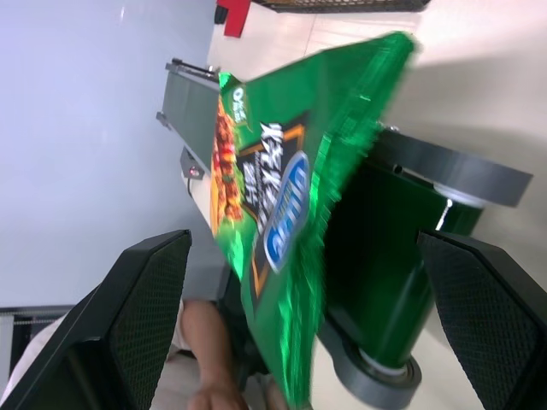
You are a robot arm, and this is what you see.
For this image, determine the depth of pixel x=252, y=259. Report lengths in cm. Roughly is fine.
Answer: 19 cm
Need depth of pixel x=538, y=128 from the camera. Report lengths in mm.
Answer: 159 mm
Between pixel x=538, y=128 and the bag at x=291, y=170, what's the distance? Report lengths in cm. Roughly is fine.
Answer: 12 cm
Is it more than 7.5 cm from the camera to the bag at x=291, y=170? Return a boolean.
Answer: True
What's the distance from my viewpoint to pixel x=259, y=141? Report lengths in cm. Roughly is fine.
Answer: 19 cm
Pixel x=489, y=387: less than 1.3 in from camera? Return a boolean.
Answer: False
